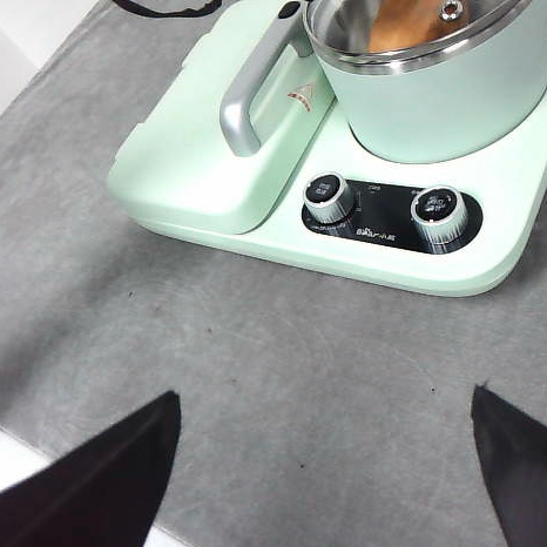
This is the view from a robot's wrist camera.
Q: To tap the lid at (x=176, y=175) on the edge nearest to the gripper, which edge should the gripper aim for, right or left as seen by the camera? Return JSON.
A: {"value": "right"}
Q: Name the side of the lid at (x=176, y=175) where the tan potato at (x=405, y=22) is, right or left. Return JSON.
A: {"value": "right"}
